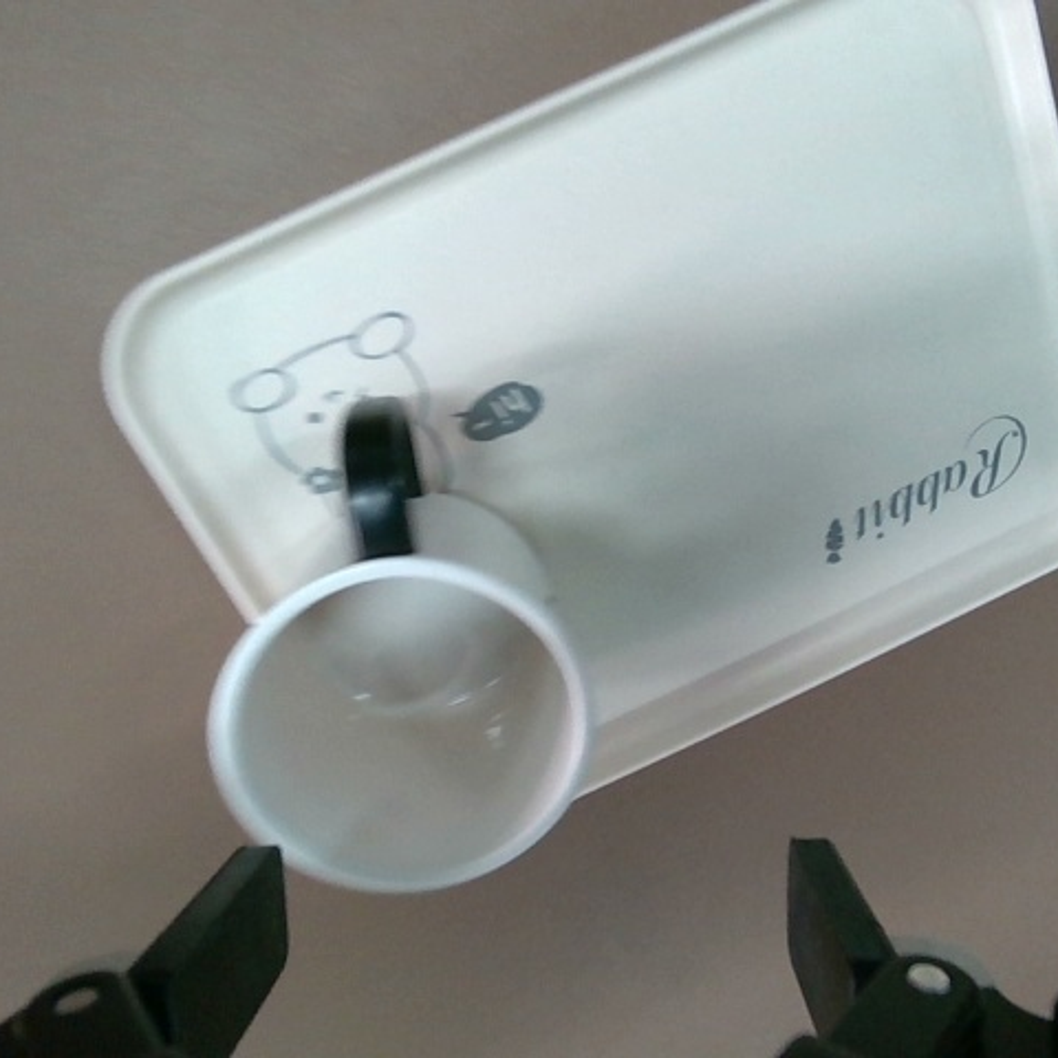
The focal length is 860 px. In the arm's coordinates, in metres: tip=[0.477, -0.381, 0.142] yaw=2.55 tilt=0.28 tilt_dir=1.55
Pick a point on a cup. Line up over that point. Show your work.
Cup: at (400, 728)
Where the gripper would land: (503, 605)
Offset right in the image ≈ -0.038 m
Offset up in the image ≈ -0.045 m
Image right, in the arm's axes = (cos(yaw), sin(yaw)) = (cos(2.55), sin(2.55)) = (-0.830, 0.558)
Image up, in the arm's axes = (-sin(yaw), cos(yaw)) = (-0.558, -0.830)
Move = offset right · image right + offset up · image up = -0.038 · (-0.830, 0.558) + (-0.045) · (-0.558, -0.830) = (0.057, 0.016) m
Target = tip + move = (0.477, -0.381) + (0.057, 0.016) = (0.534, -0.365) m
Distance to move = √(0.057² + 0.016²) = 0.059 m
Lined up already (within 0.02 m)? 0.059 ≥ 0.02, so no
